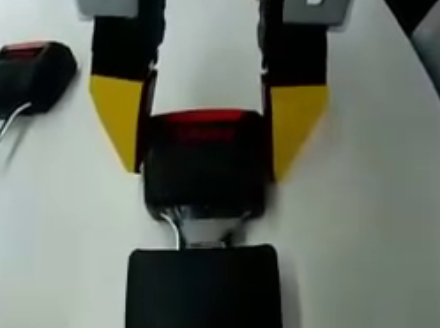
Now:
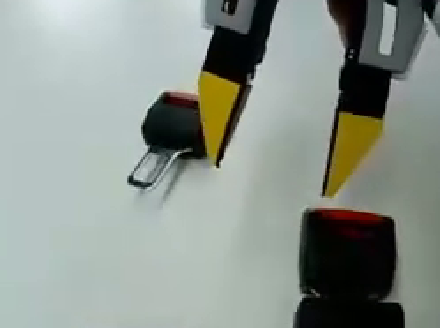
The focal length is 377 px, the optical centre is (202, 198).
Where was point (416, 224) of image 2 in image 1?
[313, 146]
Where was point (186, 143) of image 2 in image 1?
[26, 99]
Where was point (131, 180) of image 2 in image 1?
out of view
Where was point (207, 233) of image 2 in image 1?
[51, 198]
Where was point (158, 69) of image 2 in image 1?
[14, 26]
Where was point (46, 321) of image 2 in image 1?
out of view
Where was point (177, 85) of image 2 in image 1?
[31, 37]
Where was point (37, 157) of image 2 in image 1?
out of view
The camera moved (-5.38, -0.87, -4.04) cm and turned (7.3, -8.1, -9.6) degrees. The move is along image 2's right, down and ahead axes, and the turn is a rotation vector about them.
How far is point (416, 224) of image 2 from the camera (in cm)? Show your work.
Same point in image 1: (313, 146)
Lens distortion: too large to triangulate
Depth by eye ≈ 21.0 cm
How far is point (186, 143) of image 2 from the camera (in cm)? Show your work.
Same point in image 1: (26, 99)
Lens distortion: too large to triangulate
Depth by eye ≈ 25.5 cm
